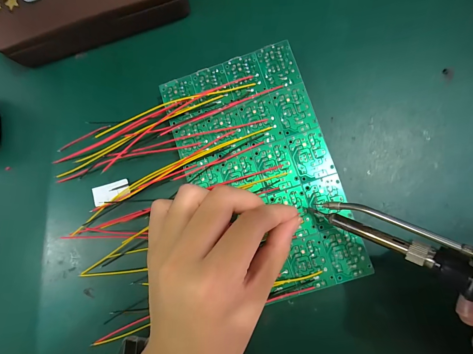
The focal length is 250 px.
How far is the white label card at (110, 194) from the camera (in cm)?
20.0
